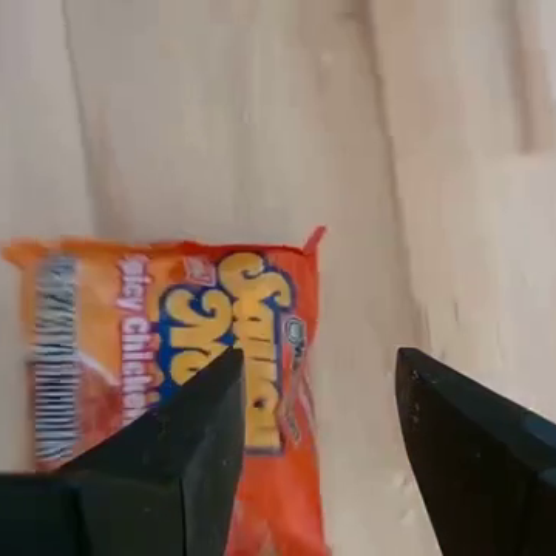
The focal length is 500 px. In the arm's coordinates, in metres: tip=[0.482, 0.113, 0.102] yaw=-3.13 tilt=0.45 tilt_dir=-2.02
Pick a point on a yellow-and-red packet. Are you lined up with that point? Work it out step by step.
Yellow-and-red packet: at (136, 309)
Where the gripper would land: (266, 340)
Gap right in the image ≈ -0.046 m
Gap up in the image ≈ 0.012 m
Image right, in the arm's axes = (cos(yaw), sin(yaw)) = (cos(-3.13), sin(-3.13)) = (-1.000, -0.012)
Image up, in the arm's axes = (-sin(yaw), cos(yaw)) = (0.012, -1.000)
Move = gap right · image right + gap up · image up = -0.046 · (-1.000, -0.012) + 0.012 · (0.012, -1.000) = (0.046, -0.011) m
Goal = tip + move = (0.482, 0.113) + (0.046, -0.011) = (0.528, 0.102) m
Distance to move = √(0.046² + (-0.011)²) = 0.047 m
Lined up (within 0.02 m)? 0.047 ≥ 0.02, so no
